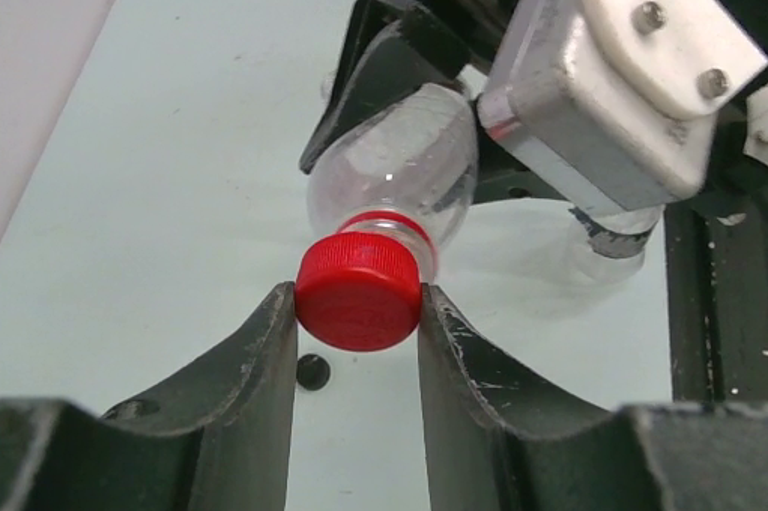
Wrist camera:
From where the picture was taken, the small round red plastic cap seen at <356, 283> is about 13.7 cm away.
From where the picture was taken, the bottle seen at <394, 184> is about 18.5 cm away.
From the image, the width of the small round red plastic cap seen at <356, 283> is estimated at 3.0 cm.
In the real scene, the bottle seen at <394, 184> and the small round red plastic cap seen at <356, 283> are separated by 5.6 cm, point to point.
